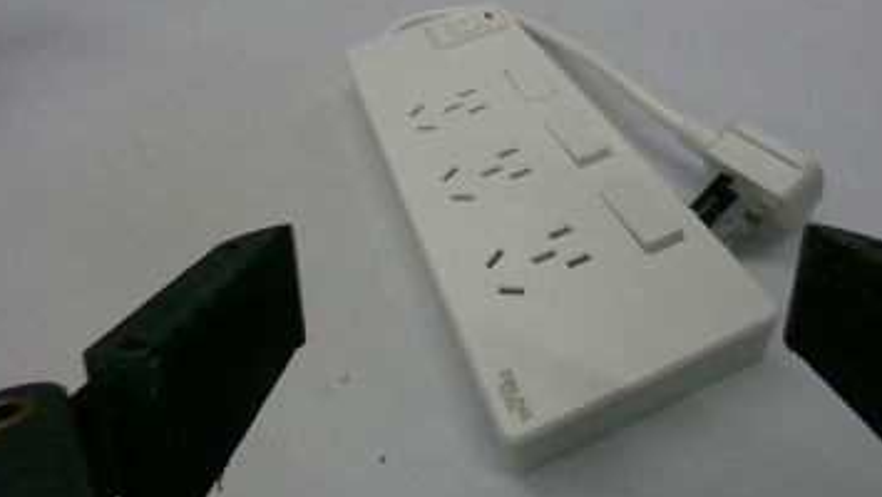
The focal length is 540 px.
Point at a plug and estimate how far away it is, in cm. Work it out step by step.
Position in the image: (778, 177)
Edge pixels: (752, 125), (778, 226)
Size in pixels = √((778 - 752)² + (226 - 125)²) = 104 px
True size ≈ 3.5 cm
Distance = focal length × true size / size in pixels = 540 × 3.5 / 104 = 18.2 cm
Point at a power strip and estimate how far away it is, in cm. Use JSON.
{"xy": [609, 311], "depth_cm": 15.6}
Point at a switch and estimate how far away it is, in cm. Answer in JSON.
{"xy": [647, 217], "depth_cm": 17.4}
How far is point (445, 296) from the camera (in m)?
0.168
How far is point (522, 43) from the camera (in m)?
0.254
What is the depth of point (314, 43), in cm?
32.9
